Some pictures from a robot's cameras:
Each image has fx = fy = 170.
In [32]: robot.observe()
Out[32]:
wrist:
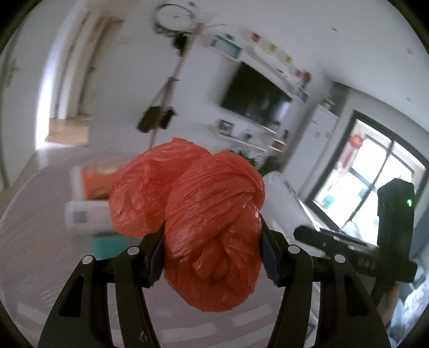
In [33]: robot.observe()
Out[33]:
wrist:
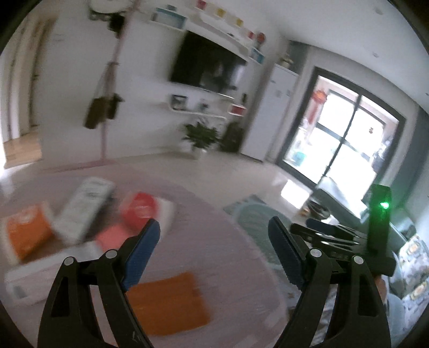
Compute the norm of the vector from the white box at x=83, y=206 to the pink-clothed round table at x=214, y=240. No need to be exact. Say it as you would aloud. Twenty-one centimetres
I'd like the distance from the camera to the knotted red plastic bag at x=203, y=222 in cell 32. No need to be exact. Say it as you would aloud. Nine centimetres
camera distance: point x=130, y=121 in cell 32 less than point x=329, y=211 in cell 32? Yes
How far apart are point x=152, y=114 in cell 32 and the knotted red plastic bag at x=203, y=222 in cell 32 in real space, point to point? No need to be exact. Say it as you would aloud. One hundred forty-four centimetres
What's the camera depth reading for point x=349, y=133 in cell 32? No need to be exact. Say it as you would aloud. Two hundred twenty-three centimetres
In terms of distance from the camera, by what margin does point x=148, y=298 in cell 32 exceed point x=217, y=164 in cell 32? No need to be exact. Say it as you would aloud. Five centimetres
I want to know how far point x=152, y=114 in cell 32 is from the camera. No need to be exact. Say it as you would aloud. One hundred thirty centimetres
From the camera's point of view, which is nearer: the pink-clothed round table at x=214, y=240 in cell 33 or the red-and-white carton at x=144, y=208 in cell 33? The red-and-white carton
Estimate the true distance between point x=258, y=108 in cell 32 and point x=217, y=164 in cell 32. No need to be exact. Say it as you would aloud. Two hundred sixteen centimetres
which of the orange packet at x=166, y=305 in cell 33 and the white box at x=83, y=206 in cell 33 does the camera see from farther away The white box
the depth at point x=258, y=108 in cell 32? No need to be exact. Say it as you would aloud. One hundred ninety-eight centimetres
